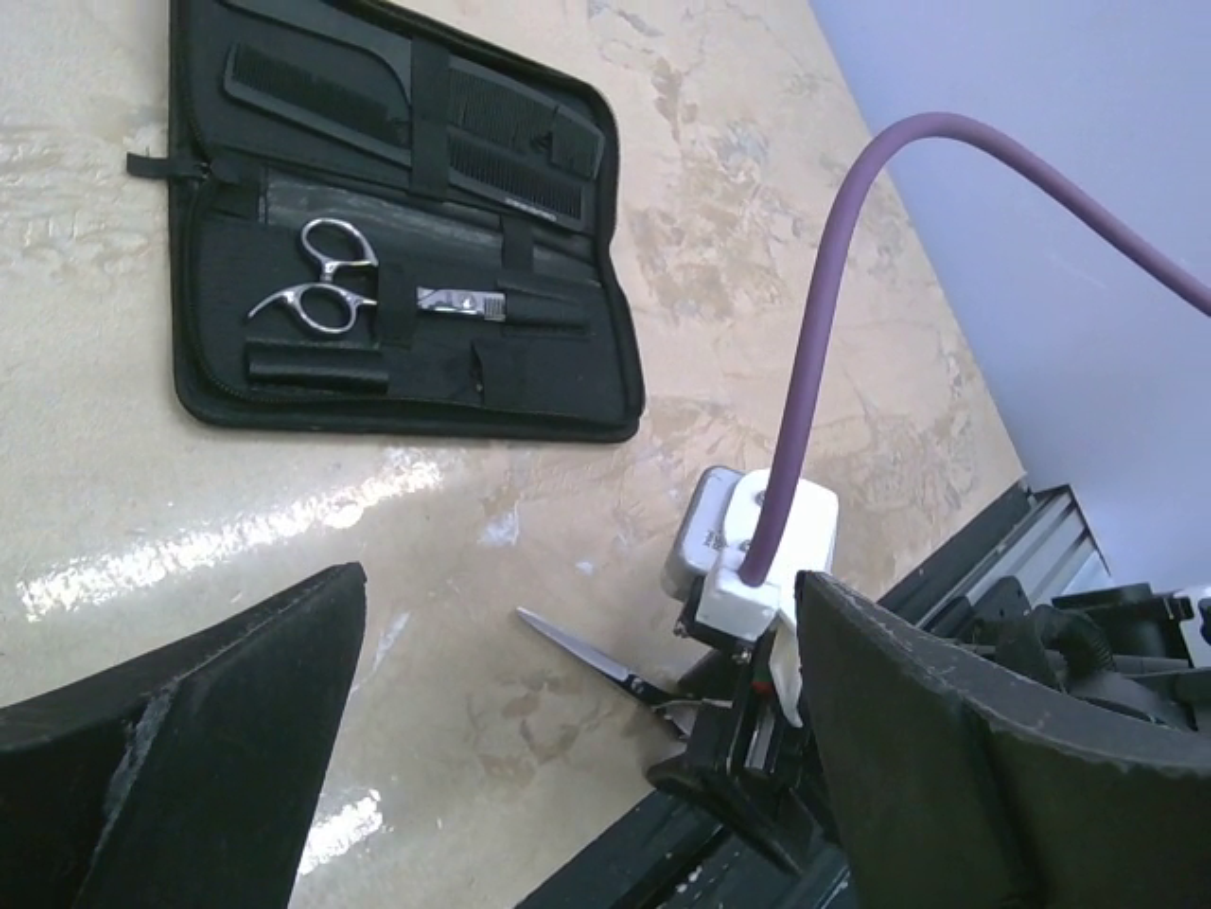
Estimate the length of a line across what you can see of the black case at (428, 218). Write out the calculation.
Physical size: about 22.0 cm
Opposite edges: (171, 209), (613, 225)
Size in the image = sqrt((613 - 171)^2 + (225 - 209)^2) = 442 px
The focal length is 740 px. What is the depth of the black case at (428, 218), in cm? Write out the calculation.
Distance = focal length * physical size / size in the image = 740 * 22.0 / 442 = 36.8 cm
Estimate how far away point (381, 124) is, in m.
0.34
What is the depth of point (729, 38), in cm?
60.4
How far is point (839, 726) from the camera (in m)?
0.12
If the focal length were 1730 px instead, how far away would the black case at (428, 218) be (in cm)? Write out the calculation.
Distance = focal length * physical size / size in the image = 1730 * 22.0 / 442 = 86.1 cm
